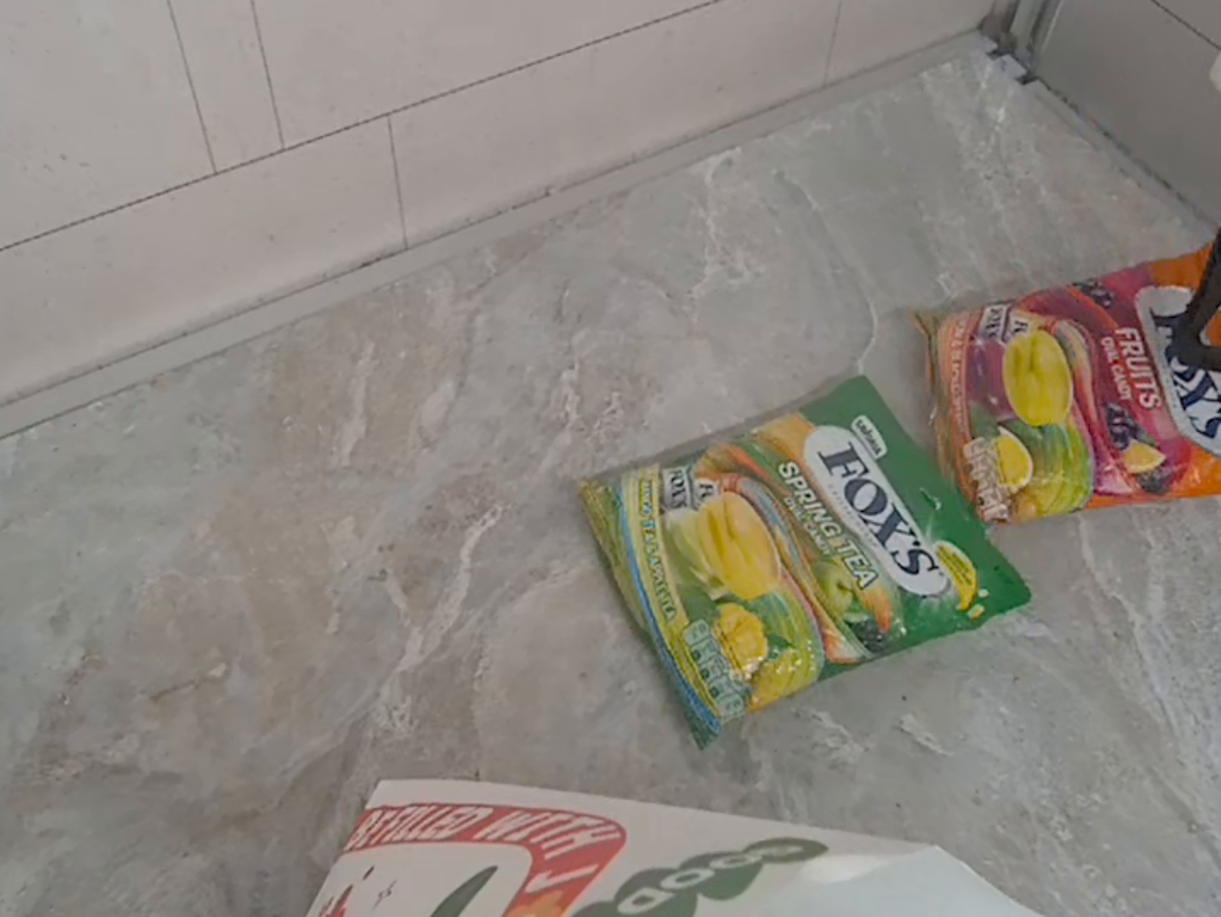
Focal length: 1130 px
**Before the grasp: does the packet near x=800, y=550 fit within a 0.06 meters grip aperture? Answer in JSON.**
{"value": false}

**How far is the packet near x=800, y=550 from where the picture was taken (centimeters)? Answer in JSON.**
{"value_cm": 50.4}

